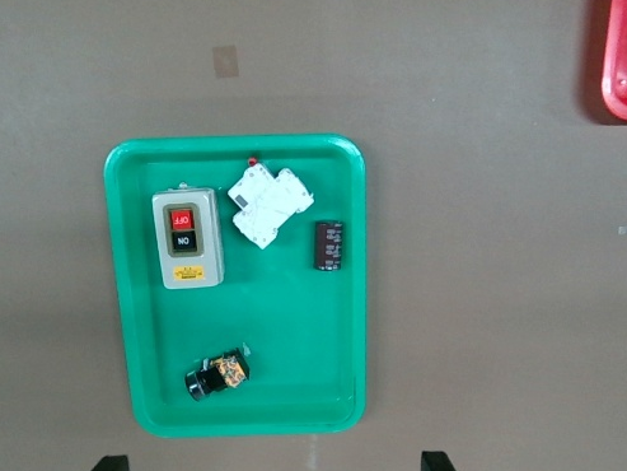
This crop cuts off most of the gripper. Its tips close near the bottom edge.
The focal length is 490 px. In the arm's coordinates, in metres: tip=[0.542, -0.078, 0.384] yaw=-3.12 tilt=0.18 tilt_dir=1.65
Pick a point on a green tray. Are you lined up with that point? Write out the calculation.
Green tray: at (298, 315)
Spot straight below the gripper: (295, 240)
Offset right in the image ≈ 0.000 m
Offset up in the image ≈ -0.086 m
Image right, in the arm's axes = (cos(yaw), sin(yaw)) = (cos(-3.12), sin(-3.12)) = (-1.000, -0.022)
Image up, in the arm's axes = (-sin(yaw), cos(yaw)) = (0.022, -1.000)
Move = offset right * image right + offset up * image up = 0.000 * (-1.000, -0.022) + (-0.086) * (0.022, -1.000) = (-0.002, 0.086) m
Target = tip + move = (0.542, -0.078) + (-0.002, 0.086) = (0.540, 0.008) m
Distance to move = sqrt((-0.002)^2 + 0.086^2) = 0.086 m
Lined up (within 0.02 m)? 0.086 >= 0.02, so no
